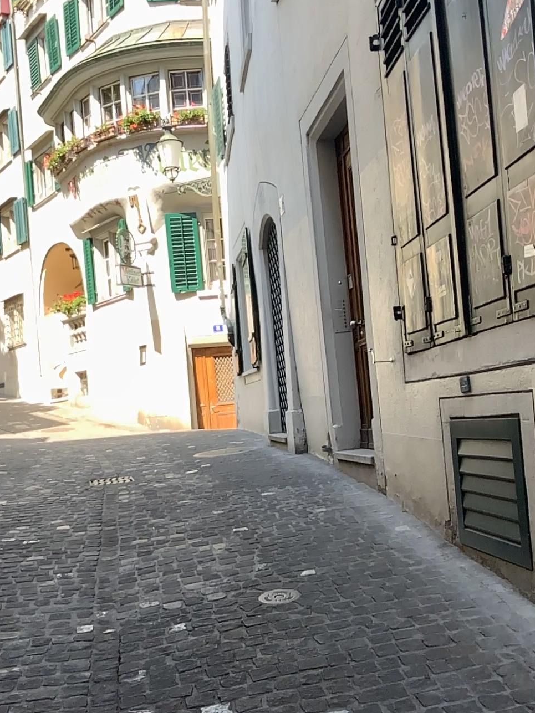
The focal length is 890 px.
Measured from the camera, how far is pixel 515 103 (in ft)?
10.8

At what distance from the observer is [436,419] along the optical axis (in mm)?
4604

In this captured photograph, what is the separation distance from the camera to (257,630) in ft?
11.7

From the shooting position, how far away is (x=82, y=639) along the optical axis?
11.9ft

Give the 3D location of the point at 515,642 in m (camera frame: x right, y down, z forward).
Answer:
(0.90, 1.04, 3.12)

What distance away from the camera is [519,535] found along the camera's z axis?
362 centimetres

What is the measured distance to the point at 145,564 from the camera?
15.4ft

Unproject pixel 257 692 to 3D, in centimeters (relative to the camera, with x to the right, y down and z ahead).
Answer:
(-3, 115, 297)

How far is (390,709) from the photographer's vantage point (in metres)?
2.73

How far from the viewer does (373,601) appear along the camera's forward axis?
3.73 metres

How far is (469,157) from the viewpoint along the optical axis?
384 cm
